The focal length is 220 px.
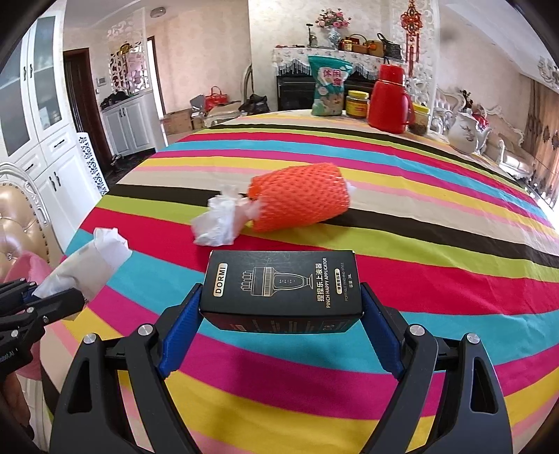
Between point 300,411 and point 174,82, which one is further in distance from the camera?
point 174,82

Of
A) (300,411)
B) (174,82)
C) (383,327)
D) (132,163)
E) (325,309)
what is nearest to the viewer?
(383,327)

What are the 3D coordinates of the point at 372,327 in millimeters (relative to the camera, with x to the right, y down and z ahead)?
(43, 45, 86)

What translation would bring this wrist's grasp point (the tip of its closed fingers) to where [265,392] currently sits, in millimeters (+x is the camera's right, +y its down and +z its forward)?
(-13, 88, 2)

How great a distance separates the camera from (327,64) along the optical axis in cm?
56.4

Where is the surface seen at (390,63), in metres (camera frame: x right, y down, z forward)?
(1.247, -1.909, 1.667)

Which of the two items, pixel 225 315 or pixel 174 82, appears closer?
pixel 225 315

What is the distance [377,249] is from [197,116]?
397.2 cm

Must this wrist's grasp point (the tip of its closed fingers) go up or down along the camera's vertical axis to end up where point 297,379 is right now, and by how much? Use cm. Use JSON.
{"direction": "down", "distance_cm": 8.0}

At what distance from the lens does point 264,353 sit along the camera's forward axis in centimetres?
15.6

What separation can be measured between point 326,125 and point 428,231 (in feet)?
1.551

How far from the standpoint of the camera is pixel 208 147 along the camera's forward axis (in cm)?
49.3

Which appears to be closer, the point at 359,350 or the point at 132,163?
the point at 359,350

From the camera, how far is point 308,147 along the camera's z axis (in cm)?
45.7

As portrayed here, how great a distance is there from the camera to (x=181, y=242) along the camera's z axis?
25.4cm

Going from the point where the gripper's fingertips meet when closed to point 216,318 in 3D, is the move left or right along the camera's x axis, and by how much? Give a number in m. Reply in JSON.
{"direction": "left", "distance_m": 0.035}

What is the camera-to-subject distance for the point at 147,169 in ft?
1.426

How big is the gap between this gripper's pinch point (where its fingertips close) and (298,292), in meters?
0.028

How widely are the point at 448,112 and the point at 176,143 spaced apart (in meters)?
3.133

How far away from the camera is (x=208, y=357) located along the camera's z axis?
151 millimetres

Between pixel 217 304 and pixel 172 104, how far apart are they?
175.50 inches

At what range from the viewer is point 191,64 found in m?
2.740

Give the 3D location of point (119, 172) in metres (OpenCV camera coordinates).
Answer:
(-2.201, -0.793, 2.253)

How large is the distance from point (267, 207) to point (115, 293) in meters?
0.208

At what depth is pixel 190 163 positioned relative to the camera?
0.432m

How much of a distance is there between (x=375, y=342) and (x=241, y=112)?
255.8cm

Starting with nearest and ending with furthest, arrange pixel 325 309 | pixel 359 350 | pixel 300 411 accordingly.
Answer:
1. pixel 325 309
2. pixel 300 411
3. pixel 359 350
